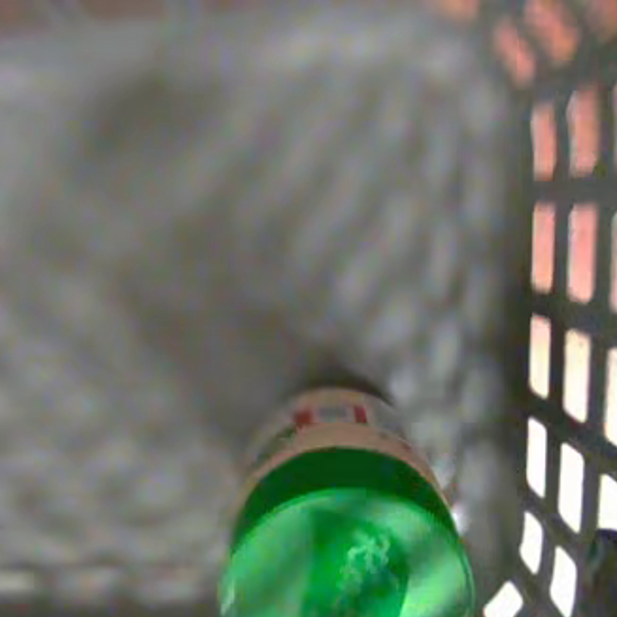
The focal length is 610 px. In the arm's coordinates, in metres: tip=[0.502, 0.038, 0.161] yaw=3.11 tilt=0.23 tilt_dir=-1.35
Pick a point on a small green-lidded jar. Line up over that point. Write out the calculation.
Small green-lidded jar: at (348, 602)
Going straight down, the gripper lands at: (293, 353)
Error right in the image ≈ 0.016 m
Error up in the image ≈ -0.045 m
Image right, in the arm's axes = (cos(yaw), sin(yaw)) = (cos(3.11), sin(3.11)) = (-1.000, 0.032)
Image up, in the arm's axes = (-sin(yaw), cos(yaw)) = (-0.032, -1.000)
Move = error right × image right + error up × image up = 0.016 × (-1.000, 0.032) + (-0.045) × (-0.032, -1.000) = (-0.015, 0.046) m
Goal = tip + move = (0.502, 0.038) + (-0.015, 0.046) = (0.487, 0.084) m
Length of the move = √((-0.015)² + 0.046²) = 0.048 m
Lined up already (within 0.02 m)? 0.048 ≥ 0.02, so no
